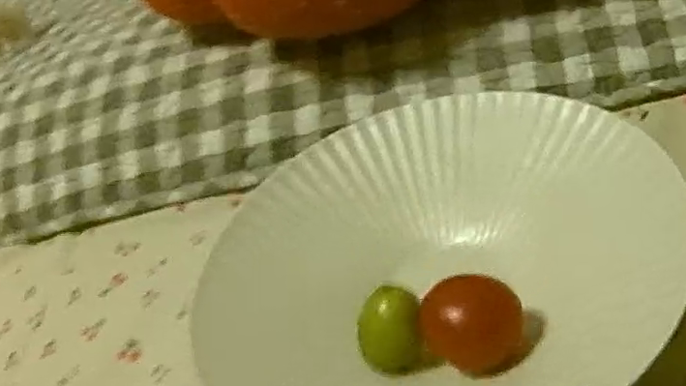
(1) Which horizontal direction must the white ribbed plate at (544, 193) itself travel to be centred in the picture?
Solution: Left
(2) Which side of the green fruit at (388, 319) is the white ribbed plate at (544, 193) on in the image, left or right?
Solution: Right
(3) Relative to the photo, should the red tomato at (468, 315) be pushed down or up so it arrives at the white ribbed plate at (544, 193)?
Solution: Up
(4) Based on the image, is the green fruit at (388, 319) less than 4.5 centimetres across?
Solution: Yep
